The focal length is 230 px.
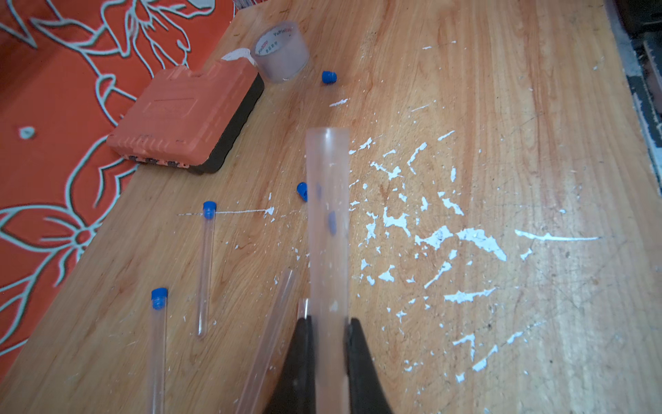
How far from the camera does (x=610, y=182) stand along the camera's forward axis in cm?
18.2

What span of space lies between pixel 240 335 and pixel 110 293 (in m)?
0.246

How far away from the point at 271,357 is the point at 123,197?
1.403 feet

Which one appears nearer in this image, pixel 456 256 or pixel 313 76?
pixel 456 256

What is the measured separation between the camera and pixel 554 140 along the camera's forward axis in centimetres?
21.1

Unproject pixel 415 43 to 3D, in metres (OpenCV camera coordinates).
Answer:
(0.116, -0.209, 0.333)

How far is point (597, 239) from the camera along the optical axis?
0.170 m

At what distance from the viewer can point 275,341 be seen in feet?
0.726

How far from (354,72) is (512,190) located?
0.263 meters

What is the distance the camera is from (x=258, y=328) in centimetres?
23.2

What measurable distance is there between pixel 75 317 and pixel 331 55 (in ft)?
1.775

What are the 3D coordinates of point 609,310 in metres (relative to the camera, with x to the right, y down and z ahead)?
(0.181, 0.069, 0.153)

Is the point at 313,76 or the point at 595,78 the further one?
the point at 313,76

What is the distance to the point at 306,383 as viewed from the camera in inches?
2.87

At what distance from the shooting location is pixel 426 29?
0.338 m

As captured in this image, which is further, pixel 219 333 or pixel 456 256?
pixel 219 333

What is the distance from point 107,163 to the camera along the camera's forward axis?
1.476 ft
